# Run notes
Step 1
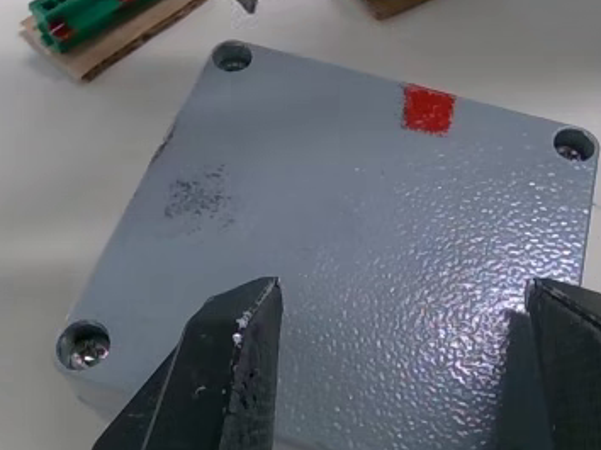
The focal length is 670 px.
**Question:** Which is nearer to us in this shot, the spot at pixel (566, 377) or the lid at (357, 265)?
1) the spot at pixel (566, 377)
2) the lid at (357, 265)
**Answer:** 1

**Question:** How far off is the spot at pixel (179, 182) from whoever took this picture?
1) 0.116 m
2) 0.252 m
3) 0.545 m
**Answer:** 1

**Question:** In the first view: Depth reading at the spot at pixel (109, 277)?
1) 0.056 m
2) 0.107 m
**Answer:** 2

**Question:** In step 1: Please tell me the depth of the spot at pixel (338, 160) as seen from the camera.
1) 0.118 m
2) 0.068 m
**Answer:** 1

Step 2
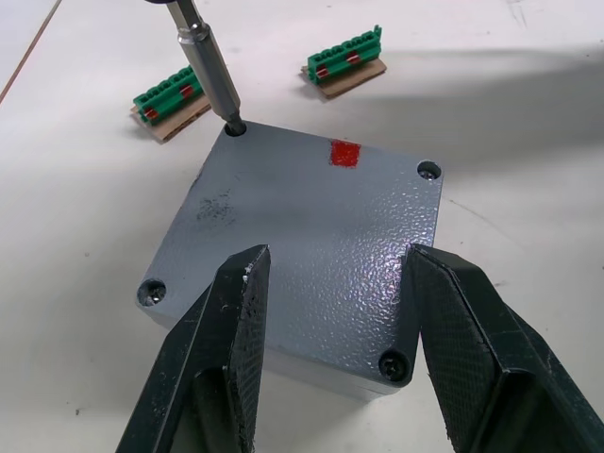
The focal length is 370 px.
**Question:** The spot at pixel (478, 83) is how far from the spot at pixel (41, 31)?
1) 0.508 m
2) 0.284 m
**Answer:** 2

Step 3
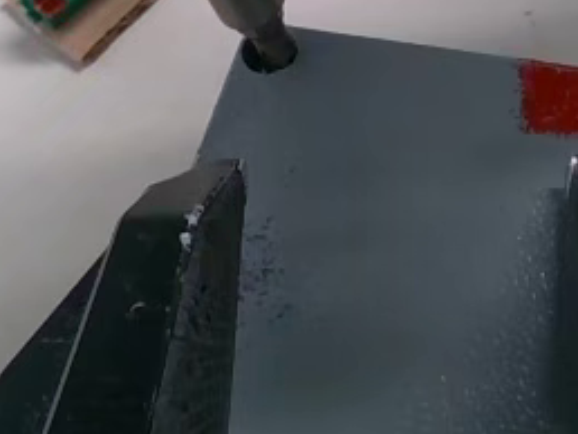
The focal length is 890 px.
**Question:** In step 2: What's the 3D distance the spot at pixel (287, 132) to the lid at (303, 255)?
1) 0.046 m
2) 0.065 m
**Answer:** 1

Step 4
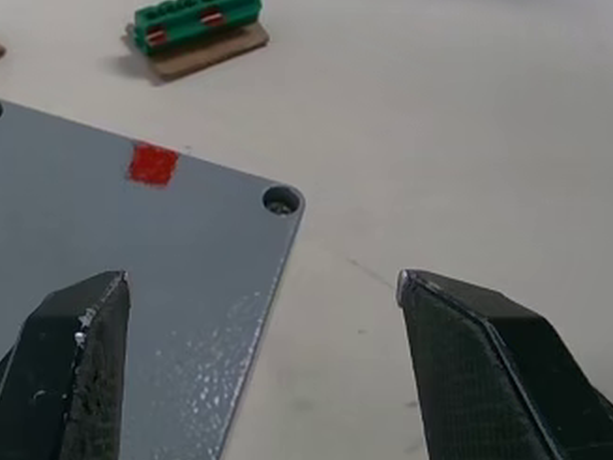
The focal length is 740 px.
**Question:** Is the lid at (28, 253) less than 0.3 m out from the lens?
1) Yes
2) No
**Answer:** 1

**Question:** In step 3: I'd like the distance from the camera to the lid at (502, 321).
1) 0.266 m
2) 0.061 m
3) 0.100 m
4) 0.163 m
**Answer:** 3

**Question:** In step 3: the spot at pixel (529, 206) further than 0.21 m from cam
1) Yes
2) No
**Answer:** 2

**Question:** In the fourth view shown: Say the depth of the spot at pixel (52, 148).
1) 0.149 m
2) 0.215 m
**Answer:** 1

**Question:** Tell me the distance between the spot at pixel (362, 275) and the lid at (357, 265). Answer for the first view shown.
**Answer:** 0.002 m

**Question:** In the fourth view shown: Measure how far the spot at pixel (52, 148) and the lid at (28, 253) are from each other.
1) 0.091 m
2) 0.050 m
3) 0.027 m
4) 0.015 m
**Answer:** 3

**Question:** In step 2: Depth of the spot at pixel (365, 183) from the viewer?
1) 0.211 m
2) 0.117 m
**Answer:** 2

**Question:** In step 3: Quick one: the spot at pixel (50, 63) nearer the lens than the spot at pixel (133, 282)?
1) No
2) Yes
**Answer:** 1

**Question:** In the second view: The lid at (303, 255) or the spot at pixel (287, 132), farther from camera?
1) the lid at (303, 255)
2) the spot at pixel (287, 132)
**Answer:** 2

